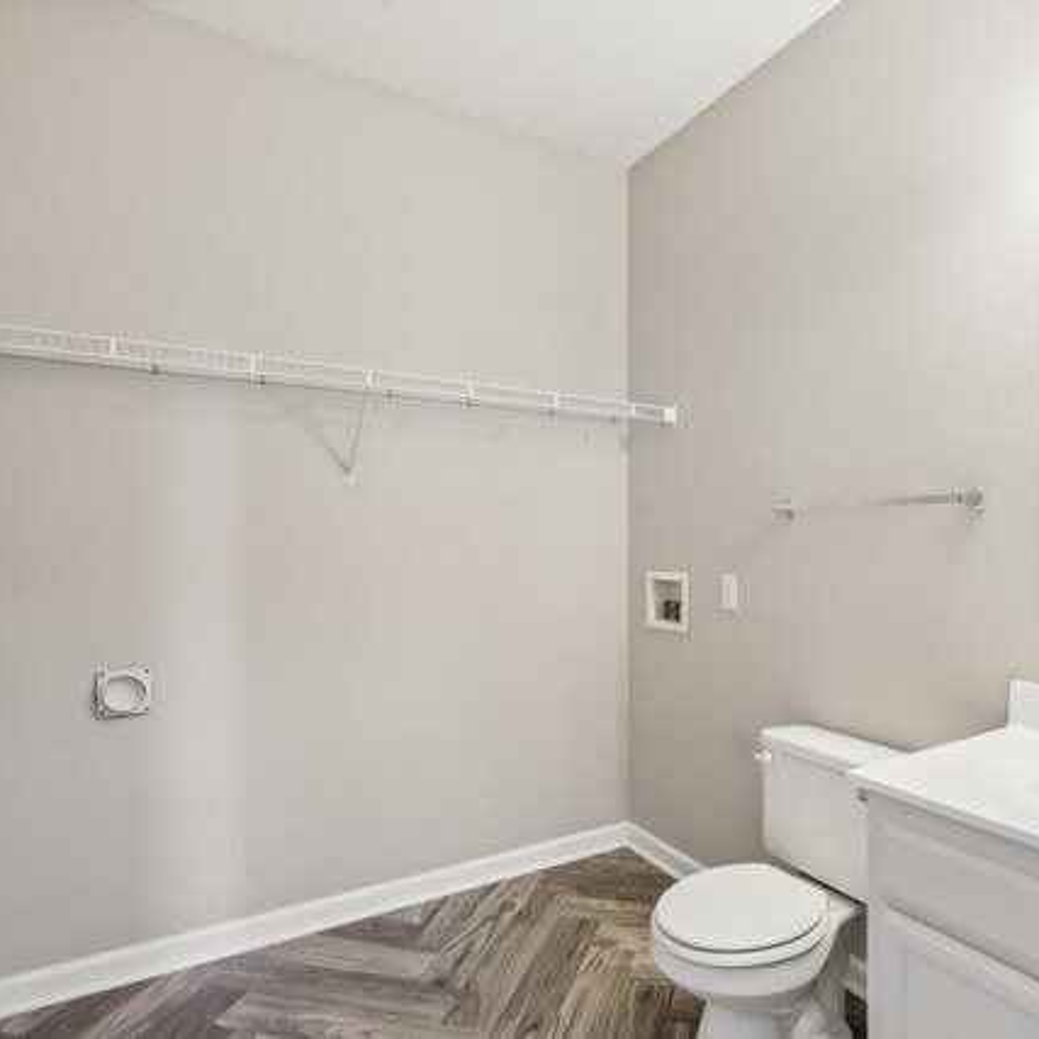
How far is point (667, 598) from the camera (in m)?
2.697
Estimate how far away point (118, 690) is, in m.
1.973
